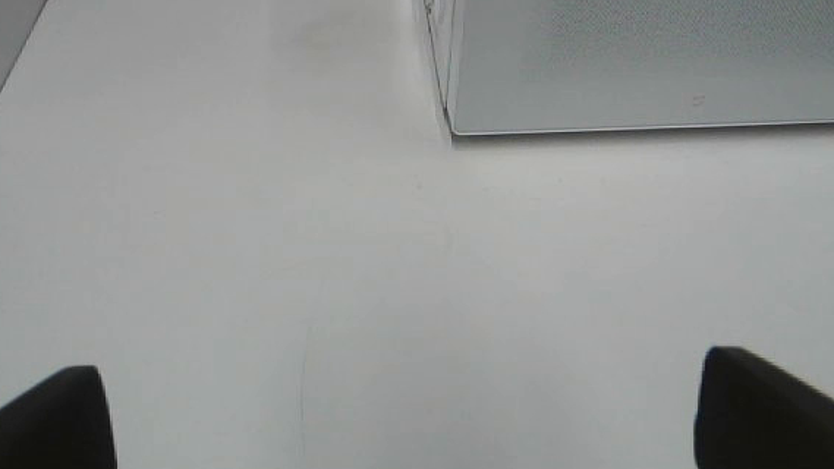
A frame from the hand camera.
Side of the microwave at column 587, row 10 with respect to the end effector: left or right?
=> right
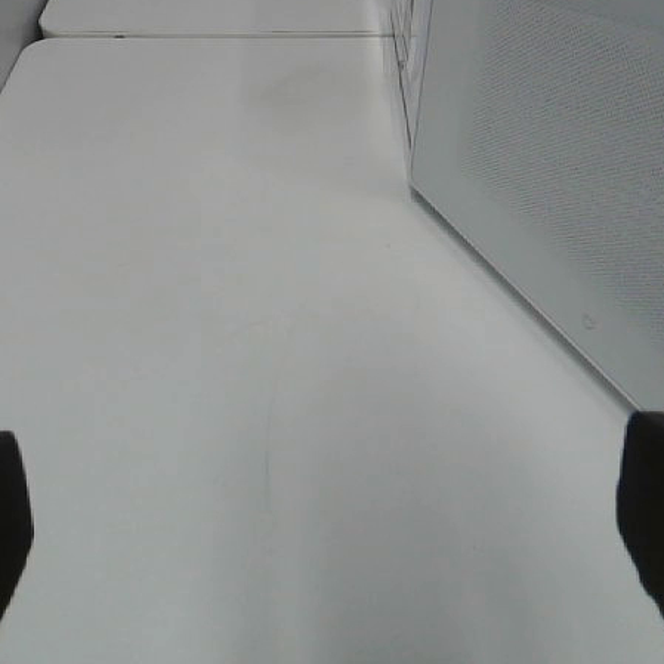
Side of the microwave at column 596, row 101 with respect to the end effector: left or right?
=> right
